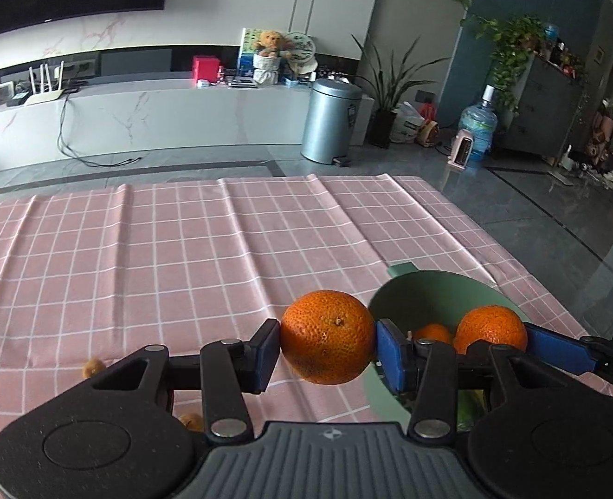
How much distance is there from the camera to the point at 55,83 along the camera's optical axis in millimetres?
1254

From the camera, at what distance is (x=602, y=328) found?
3.425 feet

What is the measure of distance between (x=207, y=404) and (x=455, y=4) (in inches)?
105.04

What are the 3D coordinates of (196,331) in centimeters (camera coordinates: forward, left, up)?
(33.3, 11.3, -8.2)

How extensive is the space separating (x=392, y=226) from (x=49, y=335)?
50.9cm

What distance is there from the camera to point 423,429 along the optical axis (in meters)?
0.059

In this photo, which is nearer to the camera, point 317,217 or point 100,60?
point 317,217

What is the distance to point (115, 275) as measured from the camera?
36.5cm

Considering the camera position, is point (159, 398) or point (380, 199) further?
point (380, 199)

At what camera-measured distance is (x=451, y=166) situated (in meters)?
2.078

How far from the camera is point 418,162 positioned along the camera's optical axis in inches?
78.85

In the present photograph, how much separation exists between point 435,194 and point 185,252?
0.517 m

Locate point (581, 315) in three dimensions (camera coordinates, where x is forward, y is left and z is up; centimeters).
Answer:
(108.6, -113.7, -28.4)

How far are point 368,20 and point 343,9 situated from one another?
0.182 meters

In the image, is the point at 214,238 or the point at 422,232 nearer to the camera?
the point at 214,238

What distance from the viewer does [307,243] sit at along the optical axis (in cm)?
48.1

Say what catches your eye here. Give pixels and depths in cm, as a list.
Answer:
- pink tablecloth (167,250): 41.9 cm

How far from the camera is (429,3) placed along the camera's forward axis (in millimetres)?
1765
